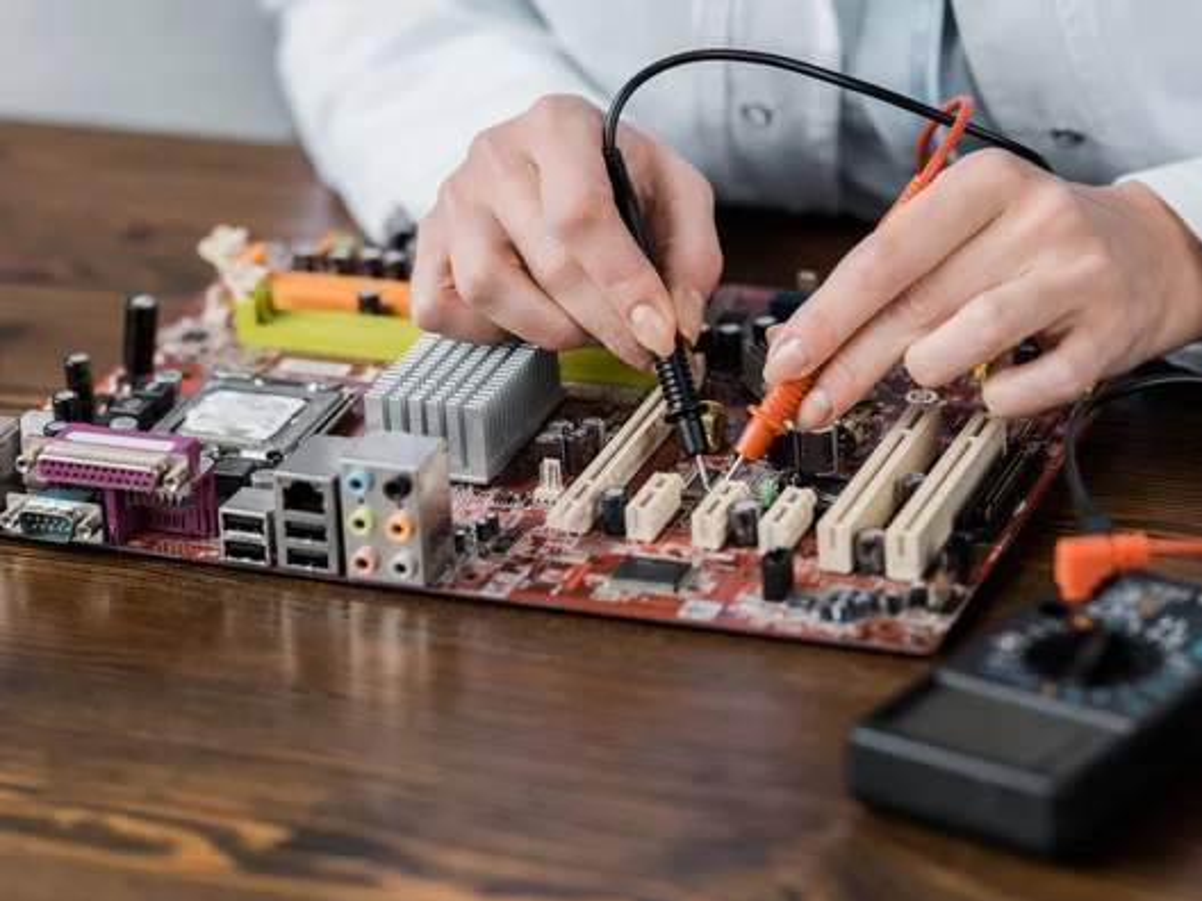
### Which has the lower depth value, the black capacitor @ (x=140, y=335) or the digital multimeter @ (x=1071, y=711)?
The digital multimeter

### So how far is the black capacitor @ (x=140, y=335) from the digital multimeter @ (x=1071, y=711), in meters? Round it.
0.34 meters

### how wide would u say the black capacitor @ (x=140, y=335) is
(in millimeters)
9 millimeters

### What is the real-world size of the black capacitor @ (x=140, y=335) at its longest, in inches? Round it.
1 inch

